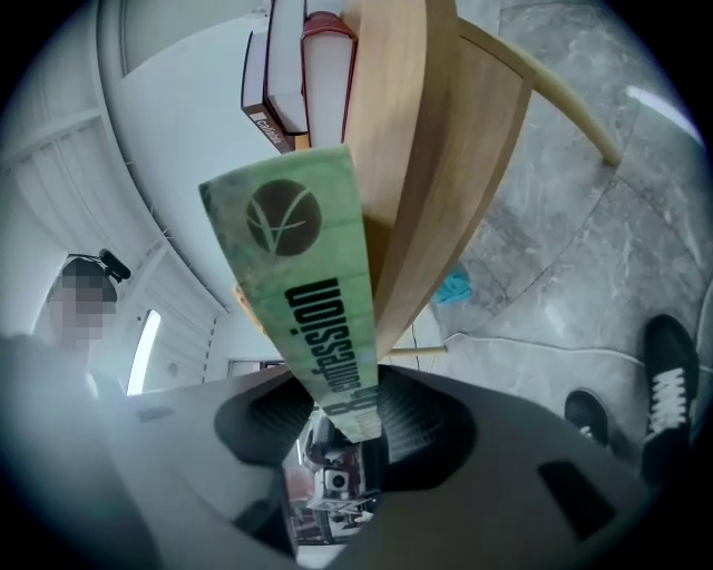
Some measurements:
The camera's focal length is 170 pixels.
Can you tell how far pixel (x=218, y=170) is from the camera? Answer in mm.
~1376 millimetres
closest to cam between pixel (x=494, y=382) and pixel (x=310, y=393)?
pixel (x=310, y=393)
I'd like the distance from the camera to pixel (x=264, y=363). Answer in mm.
~2771 millimetres
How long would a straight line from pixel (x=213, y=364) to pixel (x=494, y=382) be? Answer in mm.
~3775 millimetres
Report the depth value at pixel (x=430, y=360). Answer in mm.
~811 millimetres
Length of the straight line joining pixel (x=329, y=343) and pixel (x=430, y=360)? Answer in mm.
~949 millimetres
